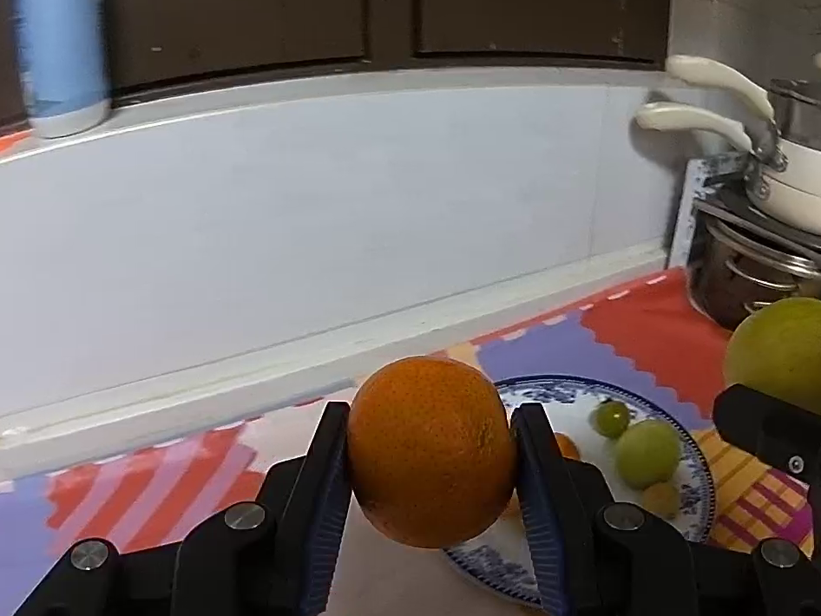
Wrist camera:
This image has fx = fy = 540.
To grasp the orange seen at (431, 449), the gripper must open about 3 cm.
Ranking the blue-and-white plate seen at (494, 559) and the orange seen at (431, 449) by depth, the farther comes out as the blue-and-white plate.
